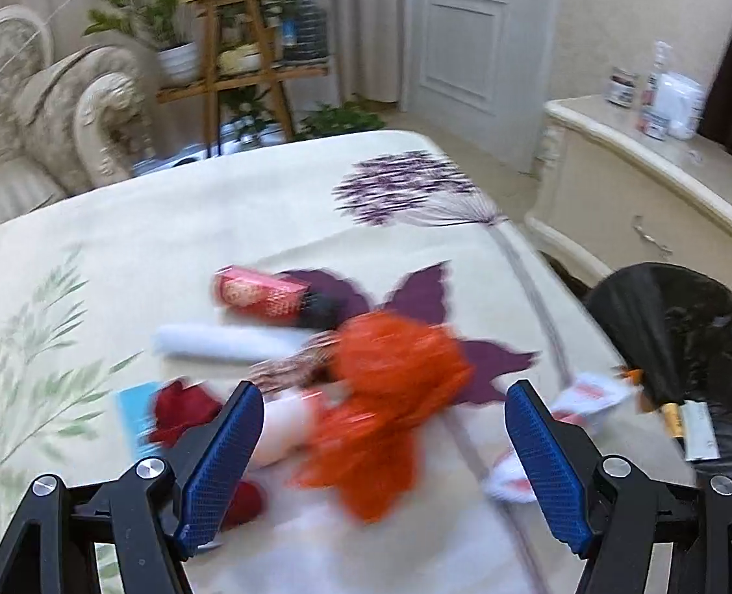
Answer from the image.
[request] For this image, determine the depth of the snack wrapper located at (573, 406).
[reply] 14.9 centimeters or so.
[request] What depth would a depth sensor at the camera report for the orange plastic bag located at (385, 386)?
[reply] I'd say 14.5 centimeters.
[request] What depth would a depth sensor at the camera report for the point at (364, 324)?
[reply] The depth is 15.6 centimeters.
[request] Work out which of the point at (280, 138) and the point at (287, 21) is closer to the camera.
[reply] It looks like the point at (287, 21) is nearer.
[request] The point at (589, 166) and the point at (219, 166): which one is nearer to the camera?
[reply] The nearer one is the point at (219, 166).
[request] Out of the point at (667, 282) and the point at (514, 547), which one is the farther away?
[reply] The point at (667, 282), by depth.
